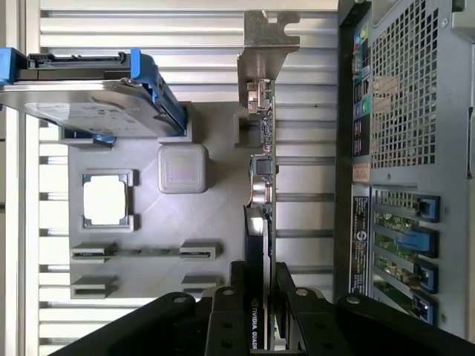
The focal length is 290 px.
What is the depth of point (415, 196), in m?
0.185
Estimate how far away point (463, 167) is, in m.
0.148
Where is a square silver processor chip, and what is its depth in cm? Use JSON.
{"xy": [106, 201], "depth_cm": 29.4}
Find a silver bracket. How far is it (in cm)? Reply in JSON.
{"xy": [265, 41], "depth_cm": 12.5}
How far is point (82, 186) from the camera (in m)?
0.303
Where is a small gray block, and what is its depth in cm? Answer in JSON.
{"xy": [181, 168], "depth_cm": 17.0}
